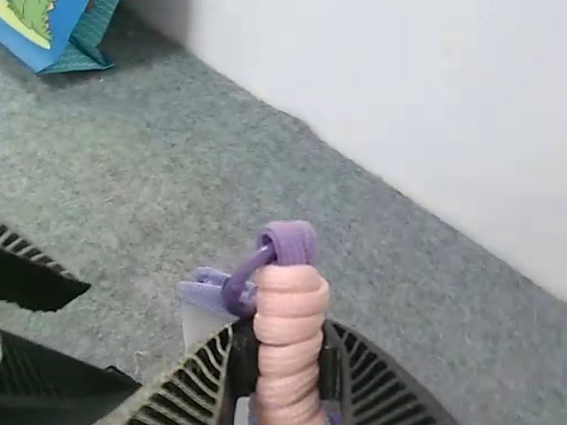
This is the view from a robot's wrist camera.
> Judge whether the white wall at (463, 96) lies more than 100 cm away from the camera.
No
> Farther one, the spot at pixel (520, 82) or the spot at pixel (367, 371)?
The spot at pixel (520, 82)
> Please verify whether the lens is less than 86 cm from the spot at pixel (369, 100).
Yes
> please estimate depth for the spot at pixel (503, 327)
40.7 cm
